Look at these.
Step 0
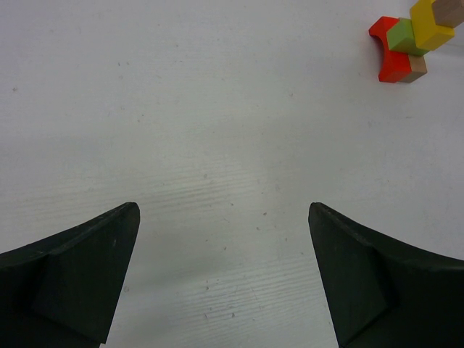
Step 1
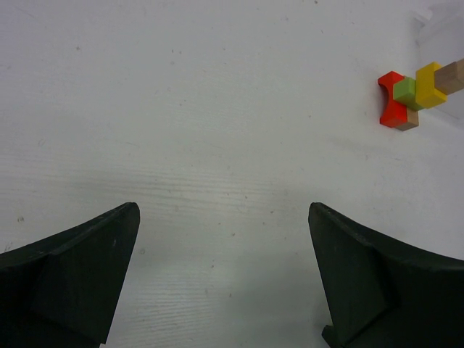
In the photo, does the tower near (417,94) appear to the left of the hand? Nope.
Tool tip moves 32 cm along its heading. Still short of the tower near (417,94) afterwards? Nope.
